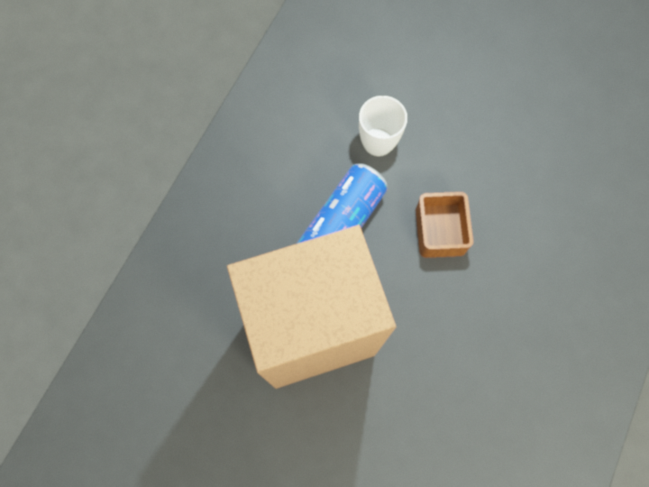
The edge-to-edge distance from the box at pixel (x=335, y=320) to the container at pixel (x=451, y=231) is 95 millimetres.
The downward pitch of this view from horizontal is 73 degrees.
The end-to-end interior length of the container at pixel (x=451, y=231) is 62 millimetres.
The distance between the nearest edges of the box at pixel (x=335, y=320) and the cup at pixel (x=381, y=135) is 163 millimetres.
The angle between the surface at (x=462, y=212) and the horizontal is 86 degrees.
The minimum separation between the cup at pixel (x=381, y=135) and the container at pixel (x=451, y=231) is 74 millimetres.
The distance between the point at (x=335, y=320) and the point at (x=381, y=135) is 358 millimetres.
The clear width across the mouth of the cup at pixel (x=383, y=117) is 55 millimetres.
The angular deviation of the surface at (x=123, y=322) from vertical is 90 degrees.
